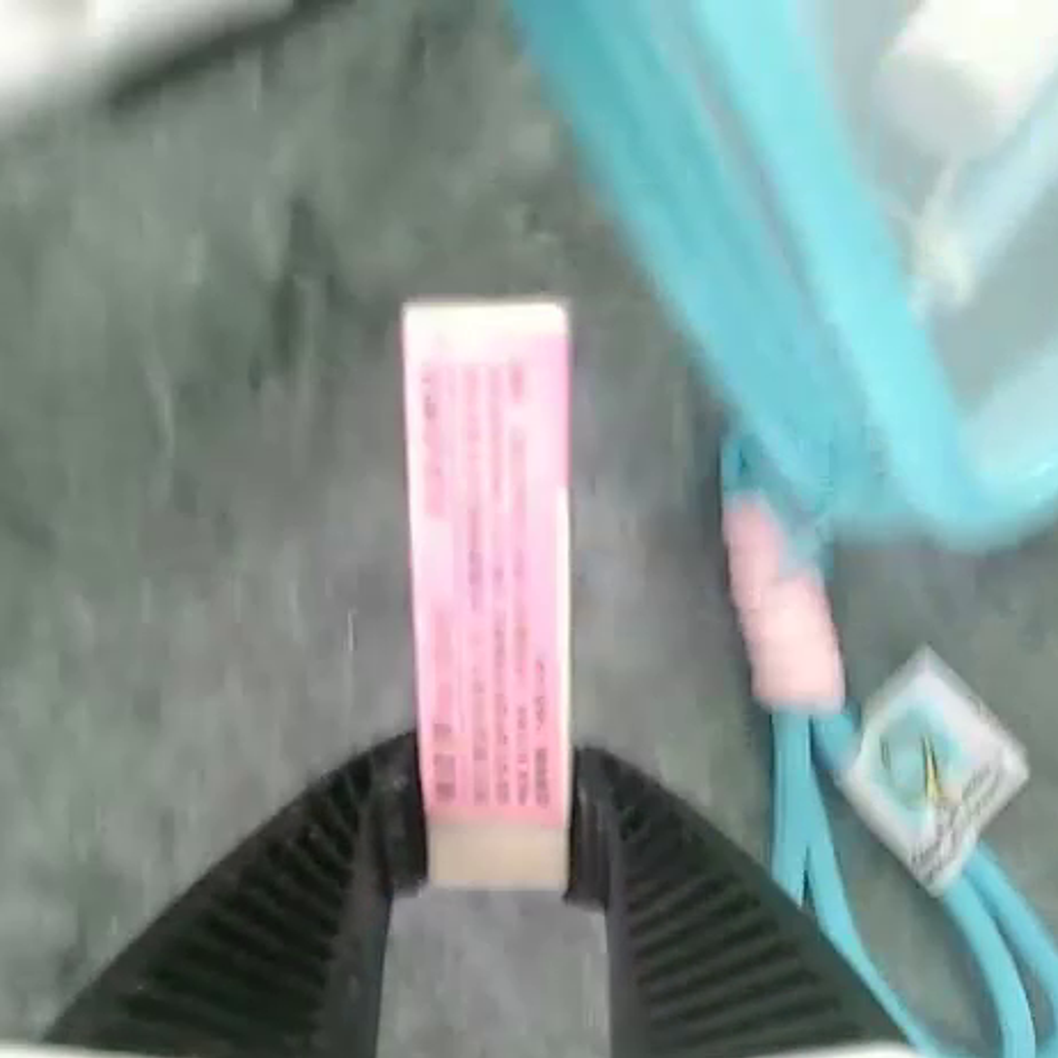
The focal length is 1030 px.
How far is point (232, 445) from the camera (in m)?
0.169
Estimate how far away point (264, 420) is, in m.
0.169
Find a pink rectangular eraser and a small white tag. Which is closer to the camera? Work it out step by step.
Pink rectangular eraser: pixel (486, 365), depth: about 8.9 cm
Small white tag: pixel (935, 768), depth: about 19.0 cm
Comparison: 8.9 < 19.0
Closer to the camera: pink rectangular eraser
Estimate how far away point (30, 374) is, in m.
0.165
